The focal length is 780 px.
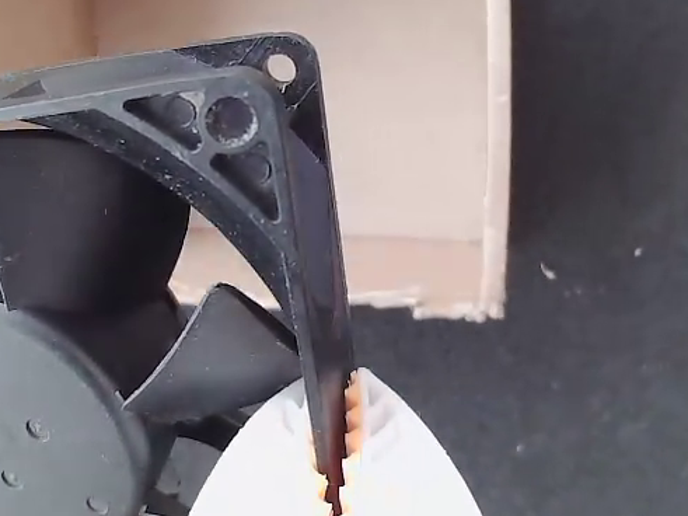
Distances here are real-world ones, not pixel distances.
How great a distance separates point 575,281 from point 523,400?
0.169 feet

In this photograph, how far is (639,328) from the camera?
0.912ft

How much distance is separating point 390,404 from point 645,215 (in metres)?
0.176

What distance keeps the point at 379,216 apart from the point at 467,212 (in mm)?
33

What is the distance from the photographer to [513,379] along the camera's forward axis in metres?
0.293

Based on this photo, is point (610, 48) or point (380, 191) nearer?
point (610, 48)

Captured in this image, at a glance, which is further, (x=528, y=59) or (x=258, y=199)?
(x=528, y=59)

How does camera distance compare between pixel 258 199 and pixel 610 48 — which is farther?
pixel 610 48

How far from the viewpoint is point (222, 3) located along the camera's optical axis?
11.37 inches

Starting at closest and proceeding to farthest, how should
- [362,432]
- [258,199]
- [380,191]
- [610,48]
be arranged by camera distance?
1. [258,199]
2. [362,432]
3. [610,48]
4. [380,191]

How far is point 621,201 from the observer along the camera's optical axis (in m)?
0.272

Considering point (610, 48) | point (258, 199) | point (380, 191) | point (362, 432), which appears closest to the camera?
point (258, 199)

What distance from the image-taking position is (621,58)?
0.859ft

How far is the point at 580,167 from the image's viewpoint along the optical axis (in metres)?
0.273

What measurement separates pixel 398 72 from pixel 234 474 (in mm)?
195

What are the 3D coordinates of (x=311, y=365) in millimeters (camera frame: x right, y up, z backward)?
(-5, -17, -118)

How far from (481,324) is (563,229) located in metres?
0.049

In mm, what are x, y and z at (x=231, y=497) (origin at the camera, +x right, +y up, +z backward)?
(-18, -38, -116)

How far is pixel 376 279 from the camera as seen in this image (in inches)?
9.91

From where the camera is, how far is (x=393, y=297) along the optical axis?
234 millimetres

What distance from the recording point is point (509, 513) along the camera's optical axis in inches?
11.94

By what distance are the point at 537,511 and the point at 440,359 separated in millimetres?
80

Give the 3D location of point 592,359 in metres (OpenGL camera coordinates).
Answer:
(0.096, -0.039, -0.284)
